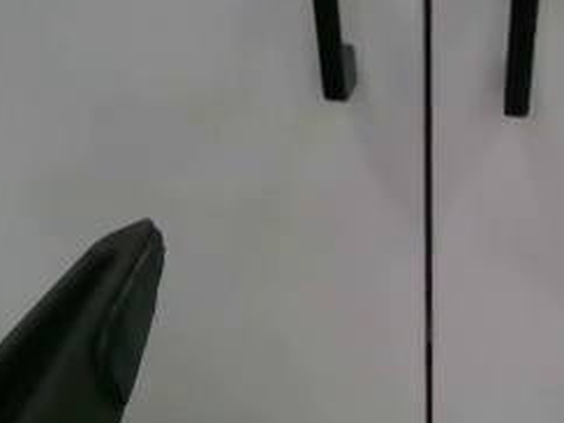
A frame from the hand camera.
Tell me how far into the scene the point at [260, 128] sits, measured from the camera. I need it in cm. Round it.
38 cm.

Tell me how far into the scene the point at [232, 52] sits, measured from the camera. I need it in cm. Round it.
36 cm.

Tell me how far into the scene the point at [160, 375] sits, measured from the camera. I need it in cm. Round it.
52 cm.

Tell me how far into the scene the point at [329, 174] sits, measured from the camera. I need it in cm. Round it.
38 cm.

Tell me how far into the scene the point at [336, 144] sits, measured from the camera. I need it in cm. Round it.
37 cm.

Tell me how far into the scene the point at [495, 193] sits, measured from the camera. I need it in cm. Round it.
36 cm.

